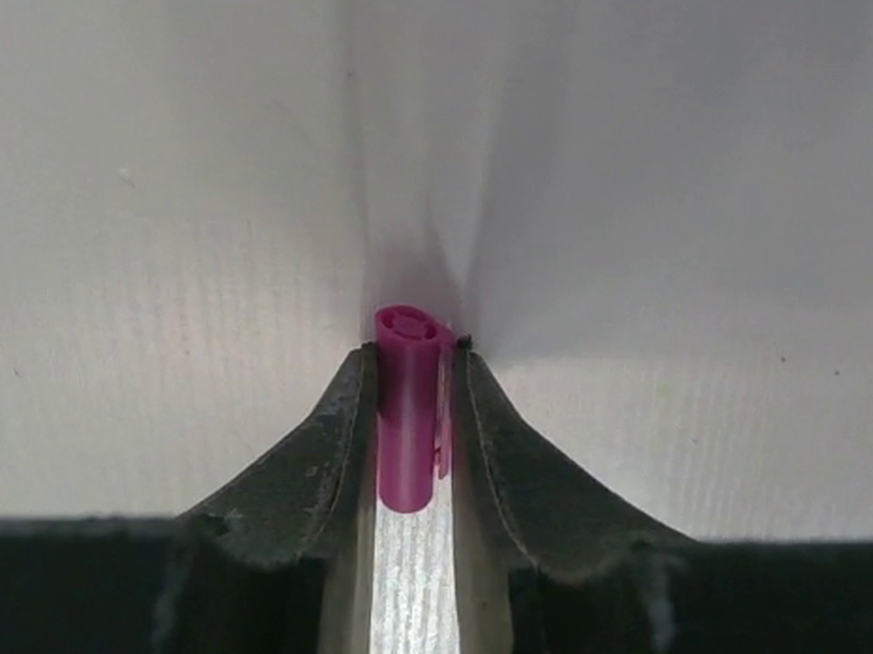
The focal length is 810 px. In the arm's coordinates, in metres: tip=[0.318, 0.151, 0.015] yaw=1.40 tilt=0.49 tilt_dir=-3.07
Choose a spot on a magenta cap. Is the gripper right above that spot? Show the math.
Magenta cap: at (411, 334)
Spot straight below the gripper: (417, 365)
Gap right in the image ≈ -0.001 m
Gap up in the image ≈ 0.006 m
Image right, in the arm's axes = (cos(yaw), sin(yaw)) = (cos(1.40), sin(1.40)) = (0.170, 0.985)
Image up, in the arm's axes = (-sin(yaw), cos(yaw)) = (-0.985, 0.170)
Move = gap right × image right + gap up × image up = -0.001 × (0.170, 0.985) + 0.006 × (-0.985, 0.170) = (-0.006, 0.000) m
Goal = tip + move = (0.318, 0.151) + (-0.006, 0.000) = (0.312, 0.151) m
Length of the move = √((-0.006)² + 0.000²) = 0.006 m
Lined up (within 0.02 m)? 0.006 < 0.02, so yes
